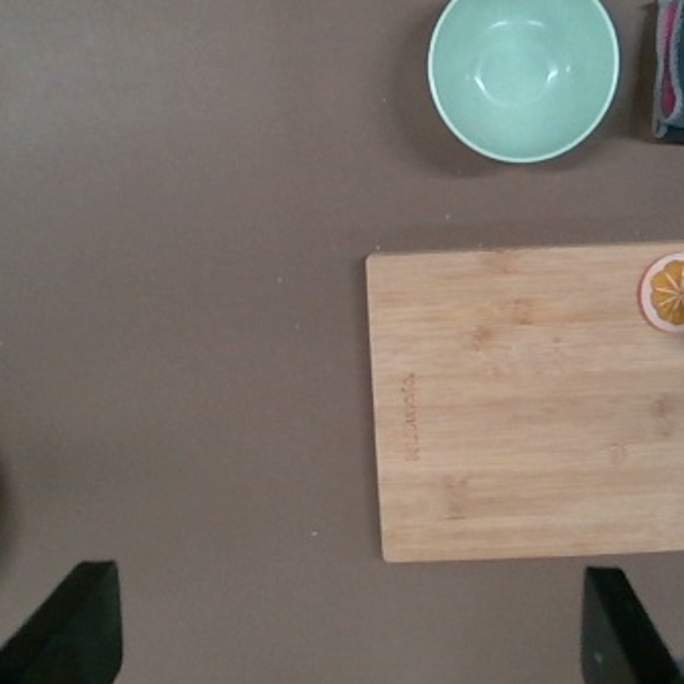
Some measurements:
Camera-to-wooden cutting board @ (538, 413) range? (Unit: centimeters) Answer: 58.2 cm
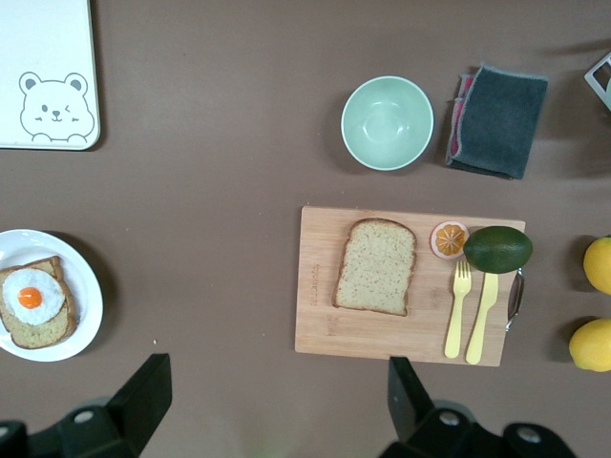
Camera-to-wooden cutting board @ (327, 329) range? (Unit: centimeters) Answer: 59.5 cm
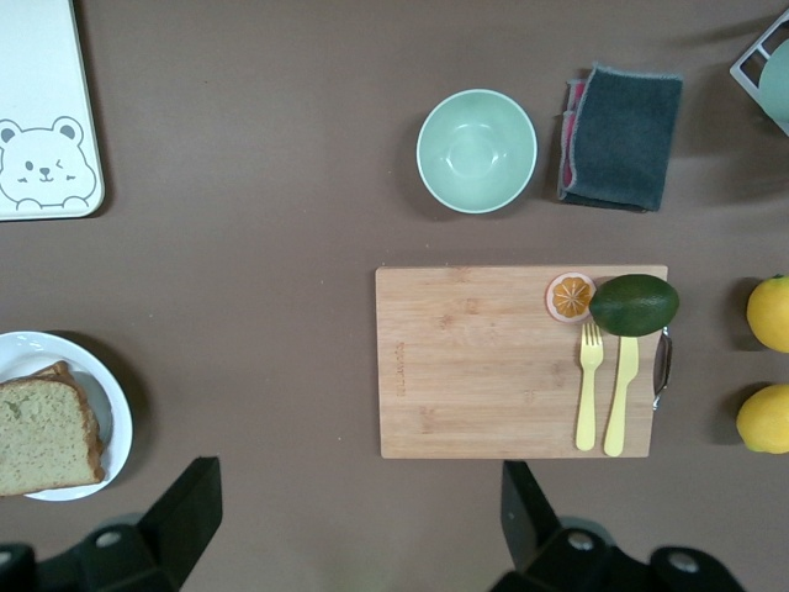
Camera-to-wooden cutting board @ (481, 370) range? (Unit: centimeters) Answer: 56.8 cm
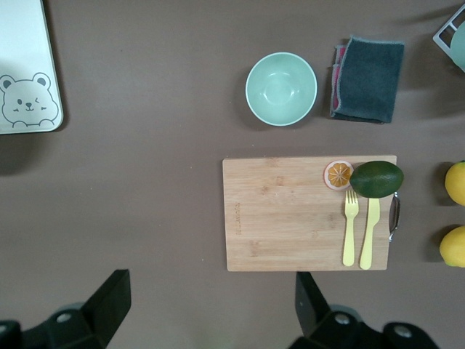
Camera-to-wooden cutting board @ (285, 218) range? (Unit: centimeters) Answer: 56.4 cm
